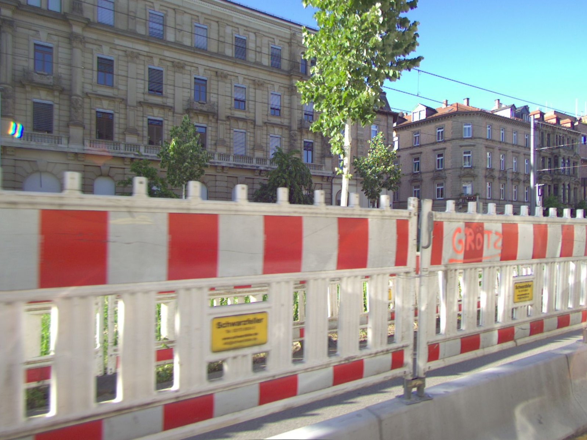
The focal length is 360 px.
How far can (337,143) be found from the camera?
18.6 ft

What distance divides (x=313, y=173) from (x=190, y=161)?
69.2ft

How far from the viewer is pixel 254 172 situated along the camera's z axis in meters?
30.6

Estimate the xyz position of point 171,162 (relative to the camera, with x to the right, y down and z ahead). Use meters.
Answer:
(-4.65, -2.11, 13.69)

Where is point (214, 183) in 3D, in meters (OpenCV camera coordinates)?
(-6.36, -2.76, 28.91)

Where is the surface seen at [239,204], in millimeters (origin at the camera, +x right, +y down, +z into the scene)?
(-4580, -1284, 30460)

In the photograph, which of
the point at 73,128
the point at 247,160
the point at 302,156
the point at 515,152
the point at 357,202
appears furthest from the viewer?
the point at 515,152

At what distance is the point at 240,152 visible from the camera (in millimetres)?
29430

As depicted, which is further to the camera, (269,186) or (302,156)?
(302,156)

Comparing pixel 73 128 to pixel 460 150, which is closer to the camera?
pixel 73 128

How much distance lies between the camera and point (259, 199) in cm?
2672

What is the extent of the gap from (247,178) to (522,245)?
2846 cm

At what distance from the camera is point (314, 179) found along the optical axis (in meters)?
33.7

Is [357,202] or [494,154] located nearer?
[357,202]

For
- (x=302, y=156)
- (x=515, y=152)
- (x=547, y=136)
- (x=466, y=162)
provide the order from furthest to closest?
(x=547, y=136) → (x=515, y=152) → (x=466, y=162) → (x=302, y=156)

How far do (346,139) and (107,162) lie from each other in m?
24.1

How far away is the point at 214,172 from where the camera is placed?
2897cm

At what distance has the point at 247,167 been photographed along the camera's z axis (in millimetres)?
30314

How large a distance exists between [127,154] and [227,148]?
7.76 meters

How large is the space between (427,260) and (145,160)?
74.9 feet

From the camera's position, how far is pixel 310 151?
3413cm

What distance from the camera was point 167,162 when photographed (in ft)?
44.7

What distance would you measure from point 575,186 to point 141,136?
218ft
